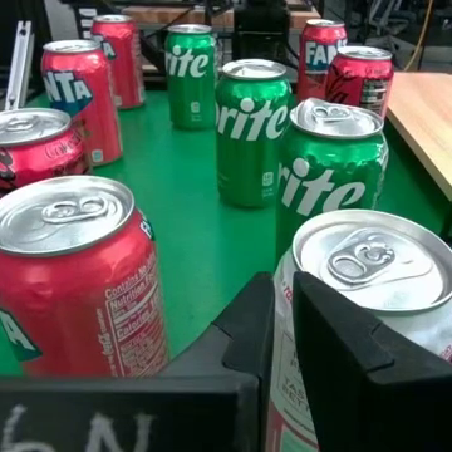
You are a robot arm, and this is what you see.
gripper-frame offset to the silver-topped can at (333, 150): right: 35 mm, up: 13 mm, forward: 138 mm
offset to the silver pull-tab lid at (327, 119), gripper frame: right: 34 mm, up: 27 mm, forward: 157 mm
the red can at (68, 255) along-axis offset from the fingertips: 41 mm
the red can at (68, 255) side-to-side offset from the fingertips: left: 79 mm
